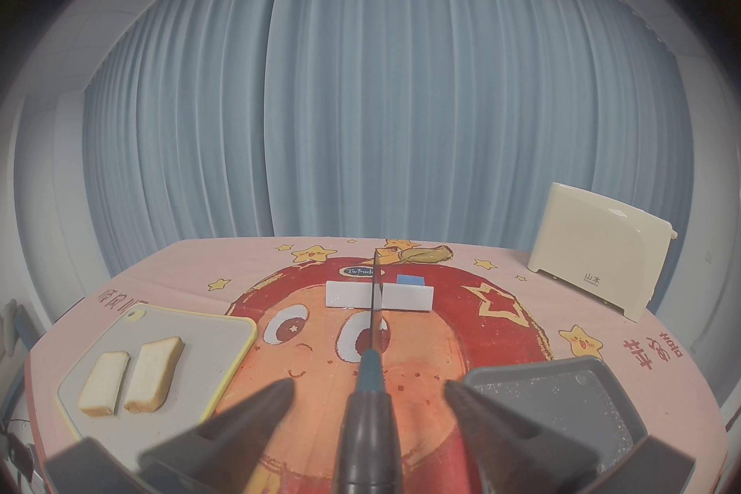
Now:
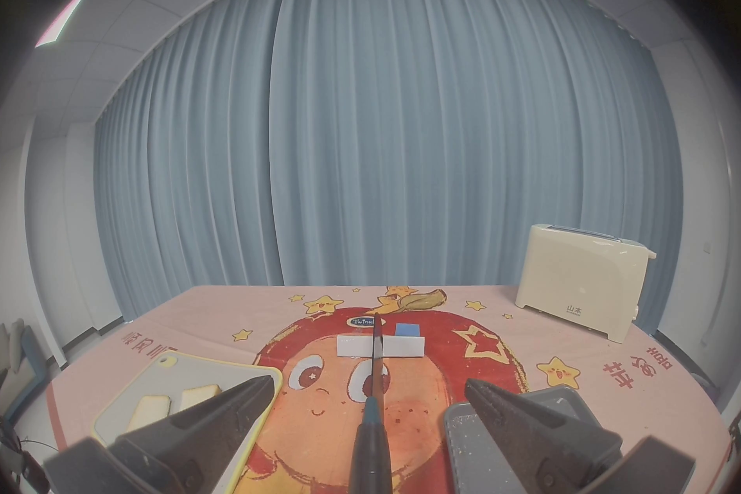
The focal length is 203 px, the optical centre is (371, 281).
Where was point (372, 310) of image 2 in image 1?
[369, 260]
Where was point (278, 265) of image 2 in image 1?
[269, 221]
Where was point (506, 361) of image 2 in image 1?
[525, 323]
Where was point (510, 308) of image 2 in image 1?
[522, 271]
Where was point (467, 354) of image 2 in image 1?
[482, 312]
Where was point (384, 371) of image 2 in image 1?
[383, 326]
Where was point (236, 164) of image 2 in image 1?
[228, 115]
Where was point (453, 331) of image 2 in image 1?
[463, 287]
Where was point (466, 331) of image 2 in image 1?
[478, 288]
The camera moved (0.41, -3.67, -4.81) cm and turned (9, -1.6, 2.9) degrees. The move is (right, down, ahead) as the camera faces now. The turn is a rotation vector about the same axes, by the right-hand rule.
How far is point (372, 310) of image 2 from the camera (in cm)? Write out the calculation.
In image 1: (369, 260)
Lens distortion: small
With the camera's turn undone = (369, 260) rotated by (-9, 1.6, -2.9) degrees = (374, 292)
Disparity in y = 292 − 310 = -18 px
Pixels from centre = 292 − 281 = 11 px
Depth = (focal length × move down − pixels from centre × move ahead) ÷ disparity = (203 × (-3.67) − 11 × (-4.81)) ÷ (-18) = (-745.01 − (-52.91)) ÷ (-18) = -692.1 ÷ (-18) = 38.5 cm
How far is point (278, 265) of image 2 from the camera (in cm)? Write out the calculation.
In image 1: (269, 221)
Lens distortion: too large to triangulate
Depth ≈ 104.5 cm
